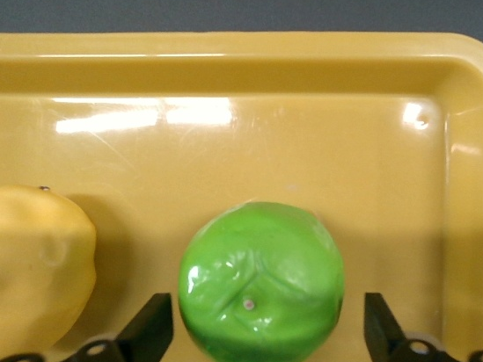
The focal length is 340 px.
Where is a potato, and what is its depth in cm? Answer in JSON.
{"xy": [40, 270], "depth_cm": 14.9}
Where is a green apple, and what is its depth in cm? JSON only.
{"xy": [261, 287], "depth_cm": 12.5}
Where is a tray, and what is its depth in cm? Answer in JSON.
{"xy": [263, 72], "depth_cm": 18.1}
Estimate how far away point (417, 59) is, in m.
0.171
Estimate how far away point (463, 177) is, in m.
0.186
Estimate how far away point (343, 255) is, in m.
0.199
